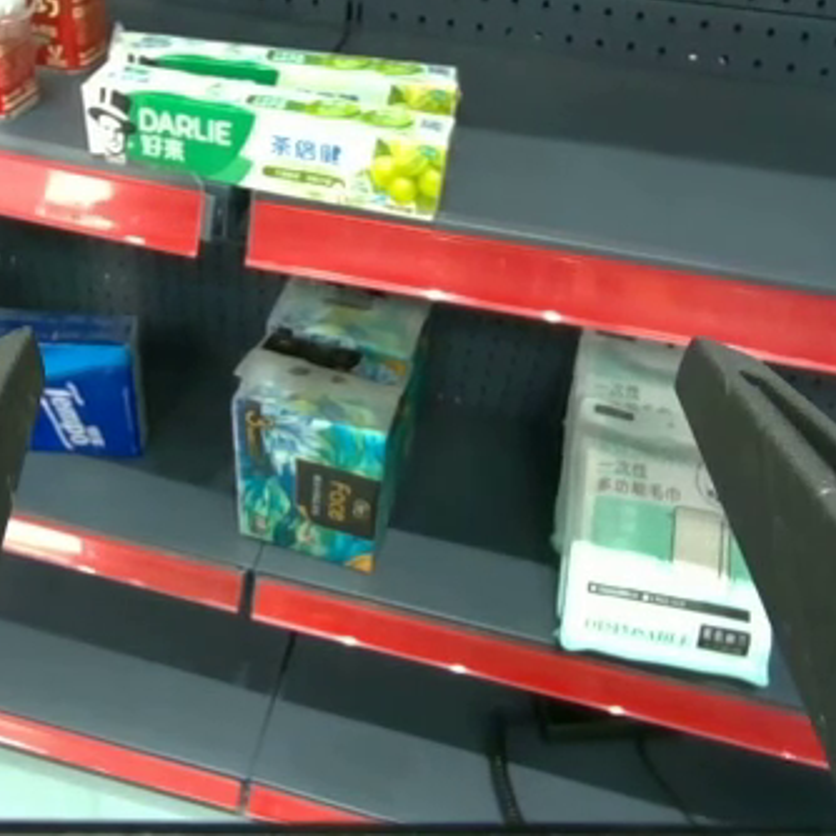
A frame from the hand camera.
the green toothpaste box near (259, 136) width - 57 mm
max dimension of the green toothpaste box near (259, 136) - 217 mm
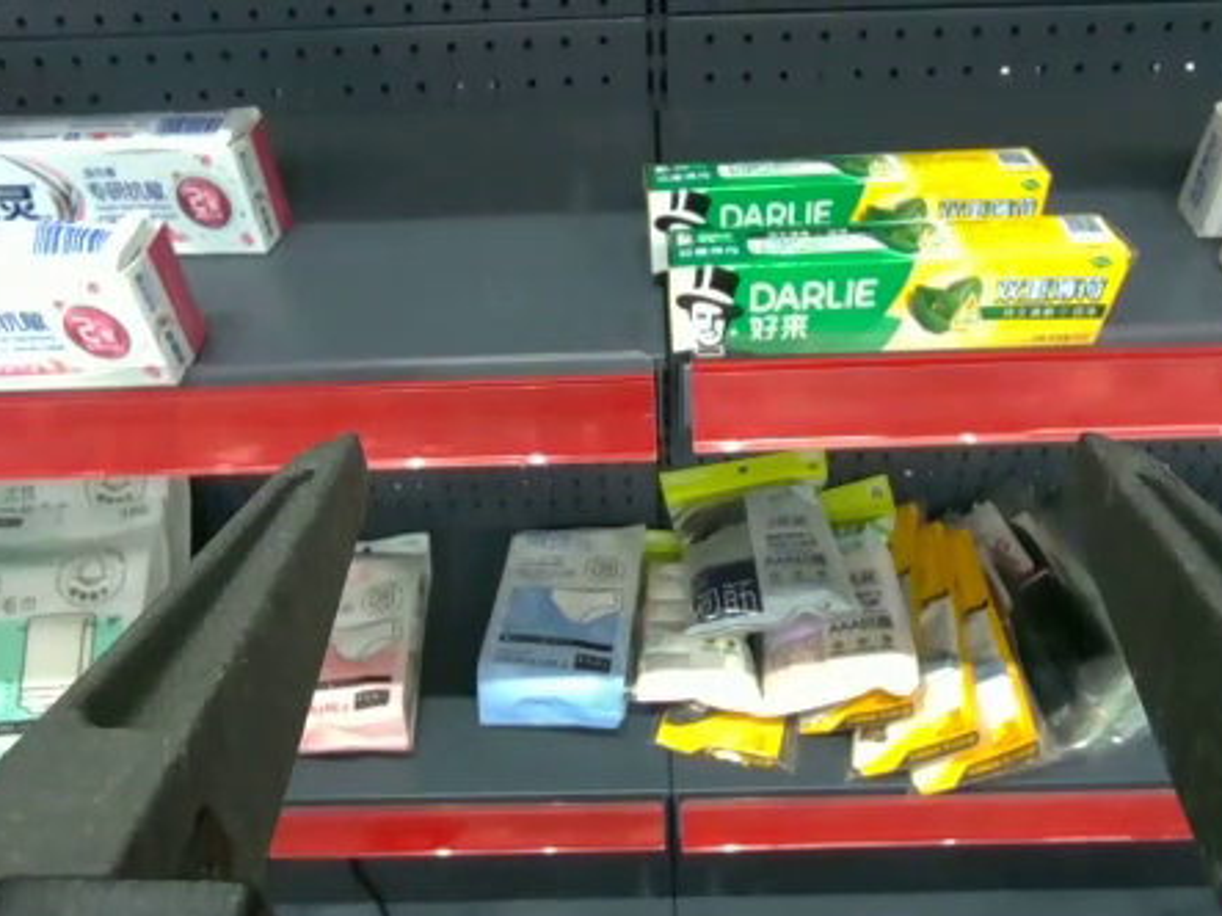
the pack near (555, 652) width - 119 mm
